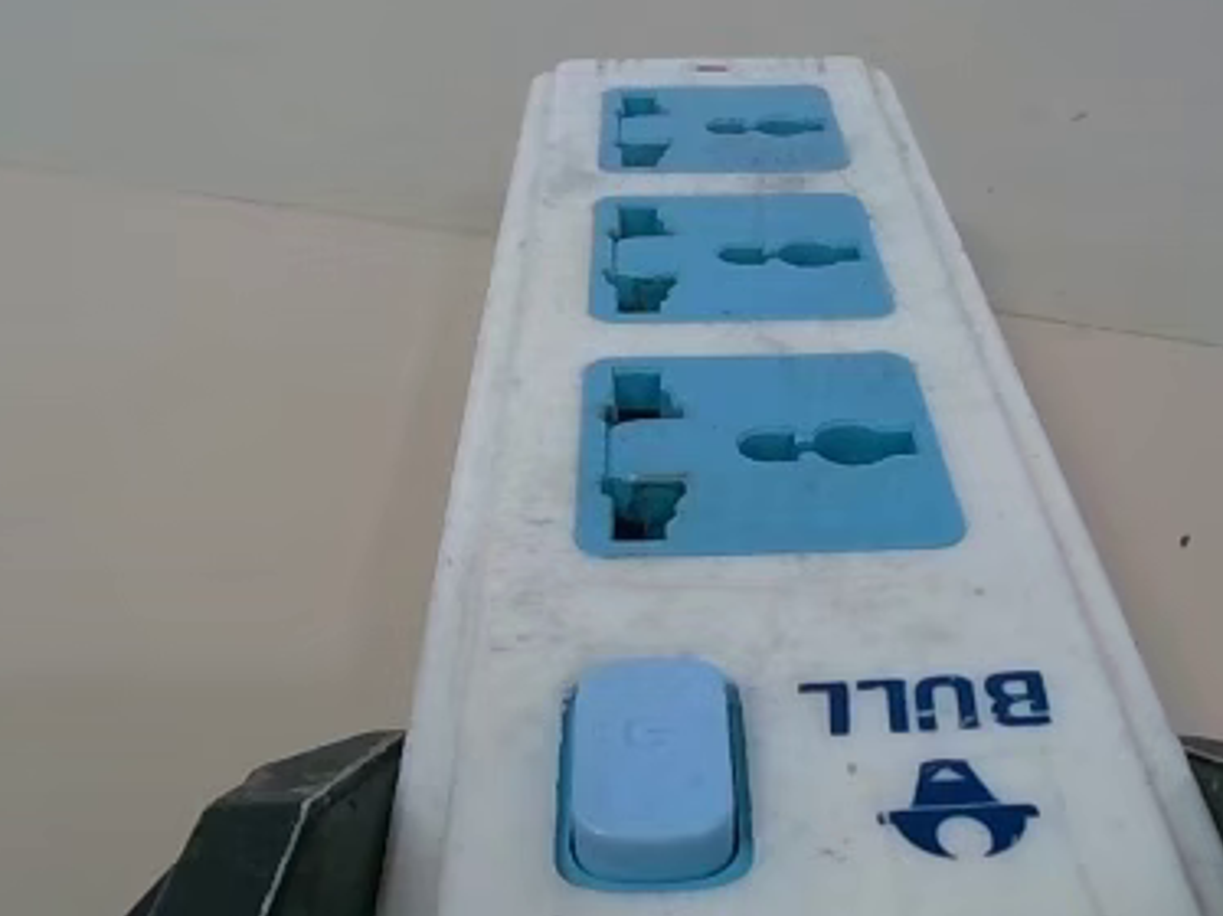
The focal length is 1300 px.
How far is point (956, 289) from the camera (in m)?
0.14
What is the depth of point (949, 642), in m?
0.10
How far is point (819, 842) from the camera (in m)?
0.08
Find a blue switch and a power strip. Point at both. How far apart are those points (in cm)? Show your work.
Blue switch: pixel (652, 783), depth ≈ 8.2 cm
Power strip: pixel (812, 891), depth ≈ 7.9 cm
Offset across the image ≈ 1.2 cm
Depth offset = 8.2 - 7.9 = 0.3 cm
Straight-line distance = √(offset across the image² + depth offset²) = √(1.2² + 0.3²) = 1.2 cm
